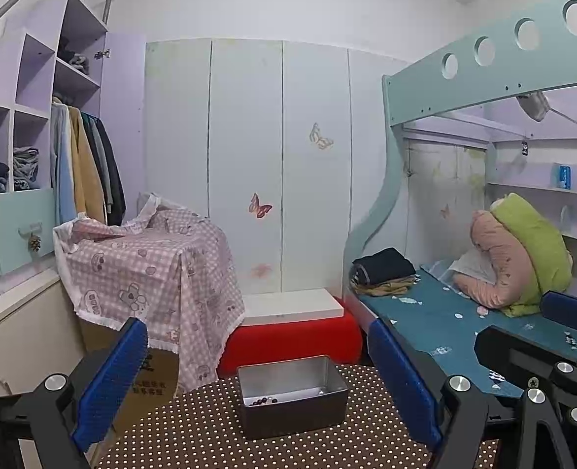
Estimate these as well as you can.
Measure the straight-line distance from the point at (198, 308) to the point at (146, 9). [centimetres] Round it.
172
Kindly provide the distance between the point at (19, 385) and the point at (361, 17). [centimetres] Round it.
240
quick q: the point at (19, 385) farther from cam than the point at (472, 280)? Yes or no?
No
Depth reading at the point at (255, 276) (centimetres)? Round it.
172
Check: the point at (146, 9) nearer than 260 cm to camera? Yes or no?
Yes
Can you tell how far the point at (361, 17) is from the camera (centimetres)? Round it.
156
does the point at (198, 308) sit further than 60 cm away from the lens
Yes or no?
Yes
